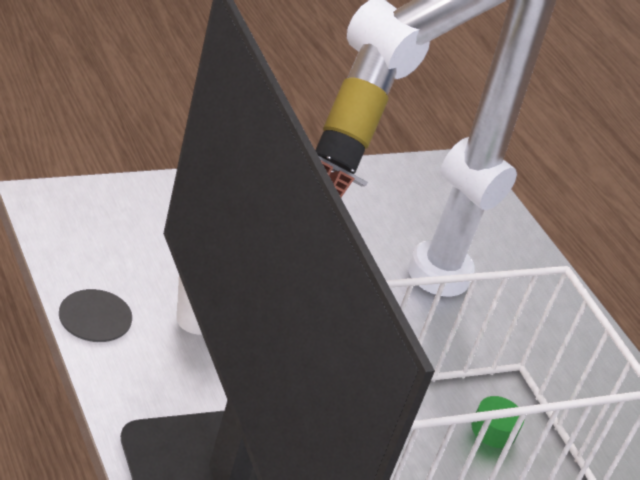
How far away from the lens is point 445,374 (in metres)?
1.729

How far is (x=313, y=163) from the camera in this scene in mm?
1175

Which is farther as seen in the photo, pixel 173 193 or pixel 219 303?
pixel 173 193

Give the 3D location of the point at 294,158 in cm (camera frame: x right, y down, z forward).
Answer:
(-2.4, -7.6, 121.3)

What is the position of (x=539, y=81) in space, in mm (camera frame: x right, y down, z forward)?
(701, -506, 4155)

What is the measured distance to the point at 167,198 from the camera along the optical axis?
6.208ft

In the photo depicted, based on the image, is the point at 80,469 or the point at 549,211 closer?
the point at 80,469

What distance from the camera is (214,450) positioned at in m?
1.492

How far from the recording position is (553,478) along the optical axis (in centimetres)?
157.0

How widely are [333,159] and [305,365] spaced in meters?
0.411

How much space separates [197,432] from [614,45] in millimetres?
3272

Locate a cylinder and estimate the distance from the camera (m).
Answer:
(496, 426), 1.645 m

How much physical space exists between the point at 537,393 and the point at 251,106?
661 mm

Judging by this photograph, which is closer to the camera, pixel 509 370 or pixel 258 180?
pixel 258 180

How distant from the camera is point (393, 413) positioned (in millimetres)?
1050

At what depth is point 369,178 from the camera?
2.052 meters

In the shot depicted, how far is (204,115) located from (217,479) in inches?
16.31

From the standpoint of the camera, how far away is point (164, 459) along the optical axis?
1505 mm
